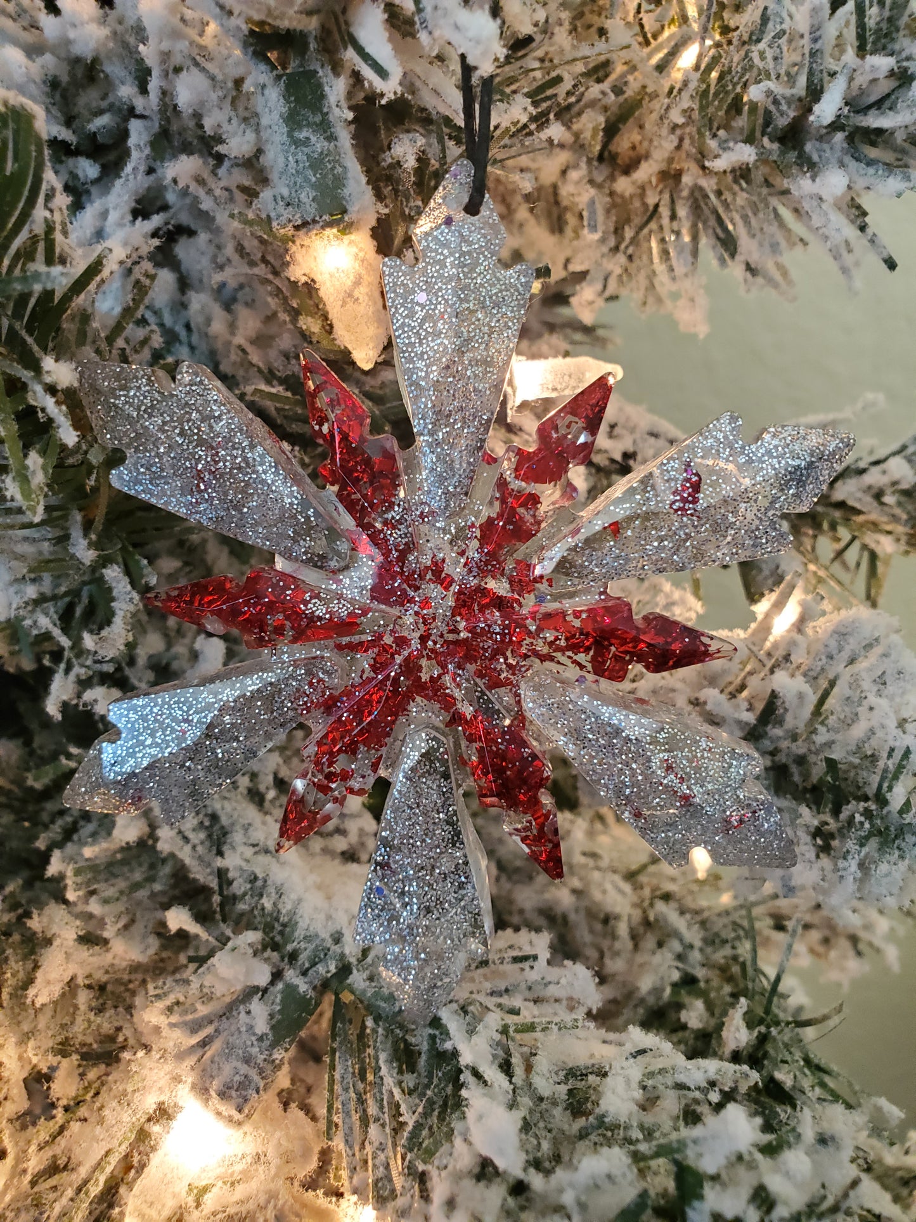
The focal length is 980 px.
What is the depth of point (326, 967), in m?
0.13
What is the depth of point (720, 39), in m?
0.12
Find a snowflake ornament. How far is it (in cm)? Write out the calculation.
Position in the image: (445, 607)
Edge pixels: (84, 369), (793, 852)
Size in the image = sqrt((793 - 84)^2 + (852 - 369)^2) = 858 px
Actual size: about 10.0 cm
Distance = focal length * actual size / size in the image = 980 * 10.0 / 858 = 11.4 cm
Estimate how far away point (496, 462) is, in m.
0.12
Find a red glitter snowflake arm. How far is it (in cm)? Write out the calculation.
Position in the image: (363, 479)
Edge pixels: (309, 352), (409, 597)
Size in the image = sqrt((409 - 309)^2 + (597 - 352)^2) = 265 px
Actual size: about 3.1 cm
Distance = focal length * actual size / size in the image = 980 * 3.1 / 265 = 11.5 cm
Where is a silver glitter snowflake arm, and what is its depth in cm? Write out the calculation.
Position in the image: (453, 335)
Edge pixels: (446, 516), (463, 162)
Size in the image = sqrt((463 - 446)^2 + (516 - 162)^2) = 354 px
Actual size: about 4.0 cm
Distance = focal length * actual size / size in the image = 980 * 4.0 / 354 = 11.1 cm
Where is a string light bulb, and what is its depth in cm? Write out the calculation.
Position in the image: (345, 285)
Edge pixels: (320, 229), (376, 358)
Size in the image = sqrt((376 - 320)^2 + (358 - 229)^2) = 141 px
Actual size: about 1.7 cm
Distance = focal length * actual size / size in the image = 980 * 1.7 / 141 = 11.8 cm
